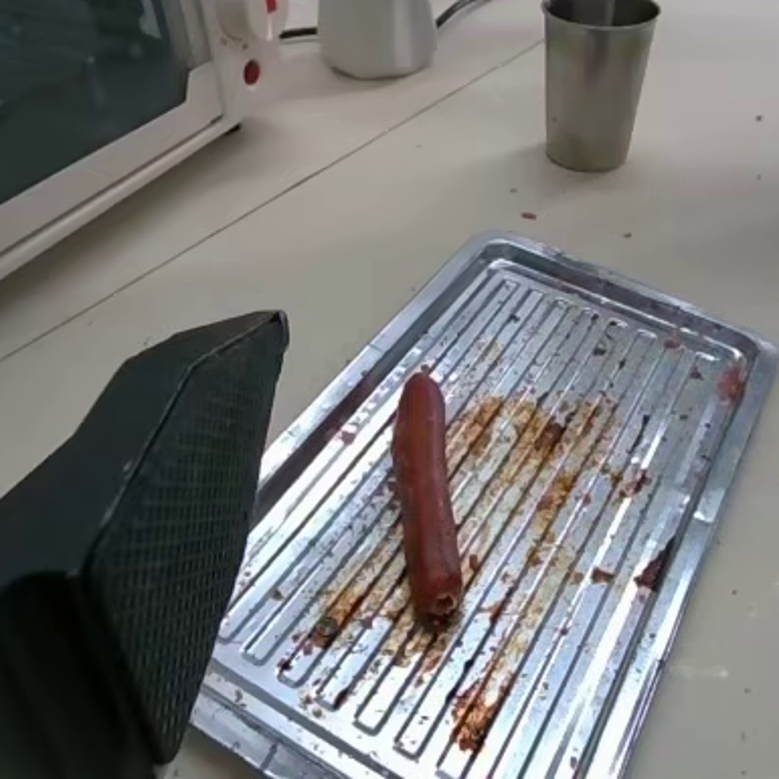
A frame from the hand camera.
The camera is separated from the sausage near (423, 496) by 25.5 cm.
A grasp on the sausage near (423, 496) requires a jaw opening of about 1.6 cm.
